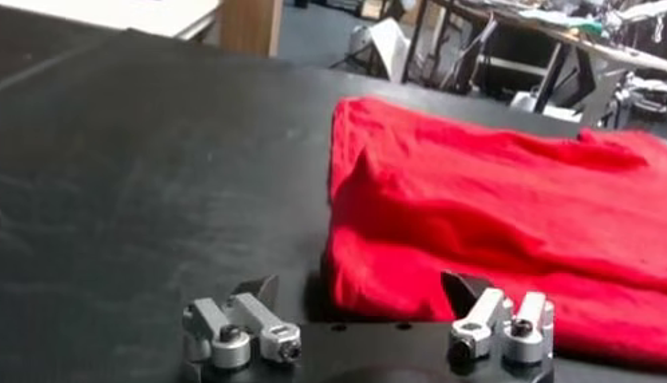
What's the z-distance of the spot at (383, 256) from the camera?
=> Estimated at 25 cm.
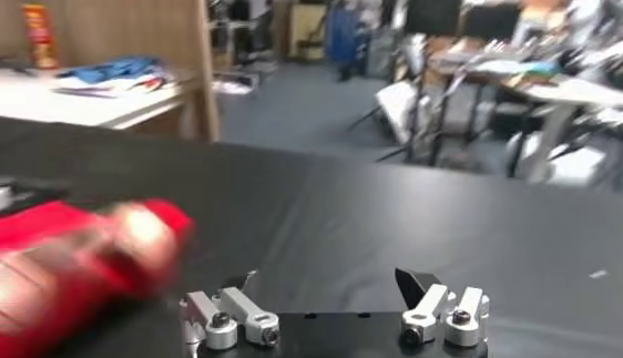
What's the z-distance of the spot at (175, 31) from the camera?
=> Estimated at 145 cm.
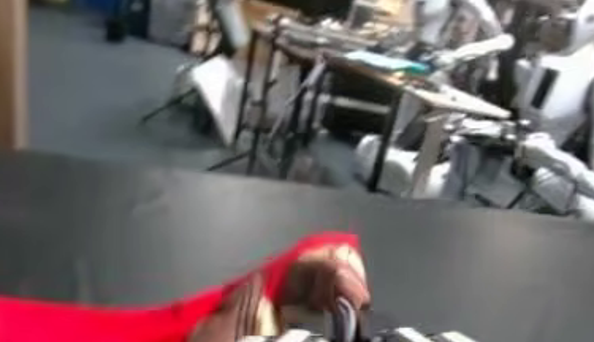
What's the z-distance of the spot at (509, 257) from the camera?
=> Estimated at 62 cm.
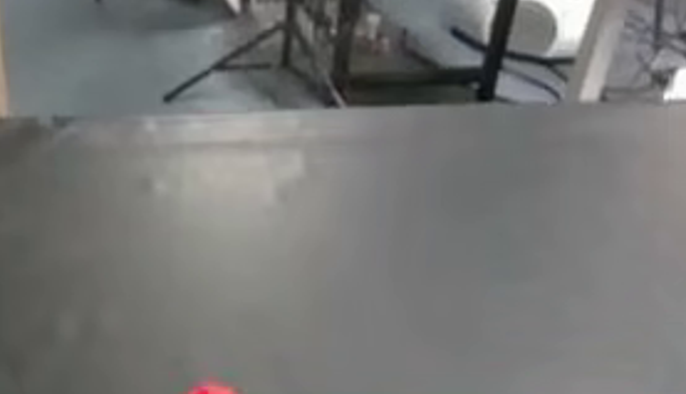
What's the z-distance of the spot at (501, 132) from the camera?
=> Estimated at 62 cm.
